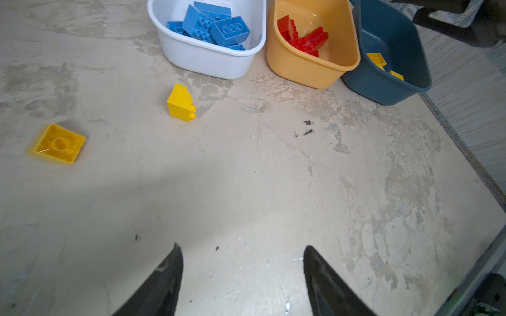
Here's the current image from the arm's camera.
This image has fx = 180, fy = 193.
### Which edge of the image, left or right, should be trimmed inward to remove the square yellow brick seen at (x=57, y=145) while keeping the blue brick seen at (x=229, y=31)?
left

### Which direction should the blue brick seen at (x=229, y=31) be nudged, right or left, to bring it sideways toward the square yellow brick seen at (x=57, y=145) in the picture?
left

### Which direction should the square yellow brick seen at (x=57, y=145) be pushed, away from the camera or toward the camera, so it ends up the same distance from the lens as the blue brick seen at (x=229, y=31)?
away from the camera

